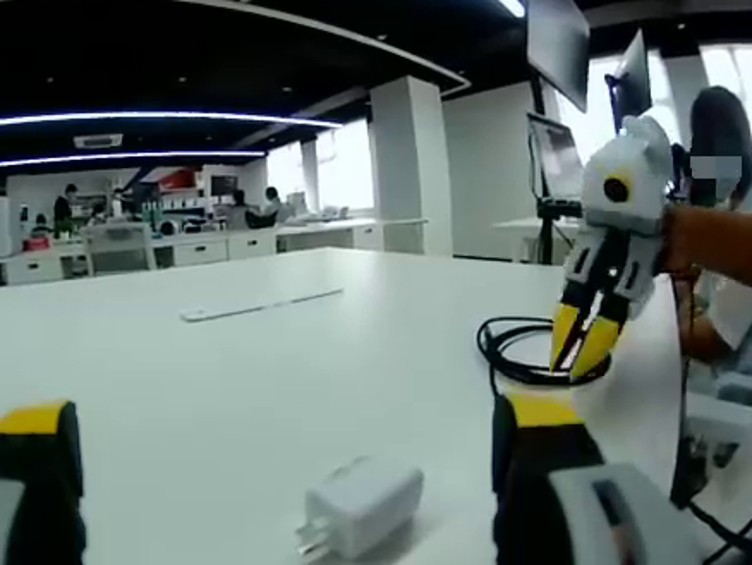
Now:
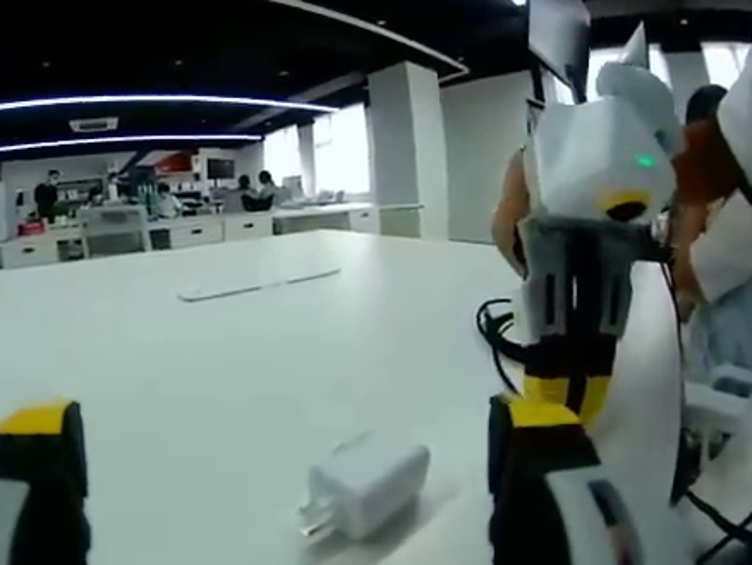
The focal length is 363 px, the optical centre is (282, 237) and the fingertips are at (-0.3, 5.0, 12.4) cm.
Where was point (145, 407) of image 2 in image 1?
[145, 424]
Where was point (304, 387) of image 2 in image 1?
[304, 408]
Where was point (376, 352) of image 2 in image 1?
[377, 373]
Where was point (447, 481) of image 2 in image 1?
[441, 502]
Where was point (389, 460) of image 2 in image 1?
[384, 483]
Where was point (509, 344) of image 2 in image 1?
[507, 362]
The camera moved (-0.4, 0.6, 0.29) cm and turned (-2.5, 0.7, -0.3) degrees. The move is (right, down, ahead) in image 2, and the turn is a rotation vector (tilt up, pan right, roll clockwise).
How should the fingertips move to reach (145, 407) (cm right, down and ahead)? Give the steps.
In image 1: (145, 424)
Lens distortion: too large to triangulate
Depth ≈ 24.1 cm
Right of the camera ≈ -10.5 cm
Down from the camera ≈ 13.0 cm
Offset = (right, down, depth) − fingertips = (-10.5, 13.0, 24.1) − (-0.3, 5.0, 12.4) = (-10.2, 8.0, 11.7) cm
Between the fingers? no
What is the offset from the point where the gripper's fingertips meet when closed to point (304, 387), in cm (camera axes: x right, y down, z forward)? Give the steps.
In image 1: (304, 408)
Lens distortion: small
Corrected for the turn = (304, 408) rotated by (2.5, -0.7, 0.3) degrees = (298, 389)
Parallax in x = 298 − 304 = -6 px, too small to triangulate
Depth ≈ 27.1 cm
Right of the camera ≈ 1.8 cm
Down from the camera ≈ 11.9 cm
Offset = (right, down, depth) − fingertips = (1.8, 11.9, 27.1) − (-0.3, 5.0, 12.4) = (2.1, 6.9, 14.7) cm
Between the fingers? no
